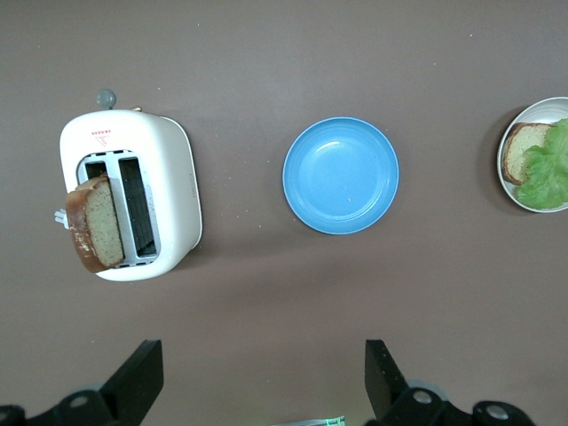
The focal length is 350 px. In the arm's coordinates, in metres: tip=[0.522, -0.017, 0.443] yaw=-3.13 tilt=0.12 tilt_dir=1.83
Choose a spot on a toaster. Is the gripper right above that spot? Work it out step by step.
Toaster: at (140, 148)
Going straight down, the gripper lands at: (273, 199)
Offset right in the picture ≈ -0.161 m
Offset up in the picture ≈ 0.094 m
Picture right, in the arm's axes = (cos(yaw), sin(yaw)) = (cos(-3.13), sin(-3.13)) = (-1.000, -0.012)
Picture up, in the arm's axes = (-sin(yaw), cos(yaw)) = (0.012, -1.000)
Move = offset right · picture right + offset up · picture up = -0.161 · (-1.000, -0.012) + 0.094 · (0.012, -1.000) = (0.162, -0.092) m
Goal = tip + move = (0.522, -0.017) + (0.162, -0.092) = (0.684, -0.109) m
Length of the move = √(0.162² + (-0.092)²) = 0.186 m
Lined up (within 0.02 m)? 0.186 ≥ 0.02, so no
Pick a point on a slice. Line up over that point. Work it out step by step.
Slice: at (90, 206)
Going straight down, the gripper lands at: (273, 199)
Offset right in the picture ≈ -0.202 m
Offset up in the picture ≈ 0.032 m, after correcting for the viewing angle (in raw pixels, the point is below the landing spot)
Picture right, in the arm's axes = (cos(yaw), sin(yaw)) = (cos(-3.13), sin(-3.13)) = (-1.000, -0.012)
Picture up, in the arm's axes = (-sin(yaw), cos(yaw)) = (0.012, -1.000)
Move = offset right · picture right + offset up · picture up = -0.202 · (-1.000, -0.012) + 0.032 · (0.012, -1.000) = (0.202, -0.030) m
Goal = tip + move = (0.522, -0.017) + (0.202, -0.030) = (0.724, -0.047) m
Length of the move = √(0.202² + (-0.030)²) = 0.204 m
Already lined up (within 0.02 m)? 0.204 ≥ 0.02, so no
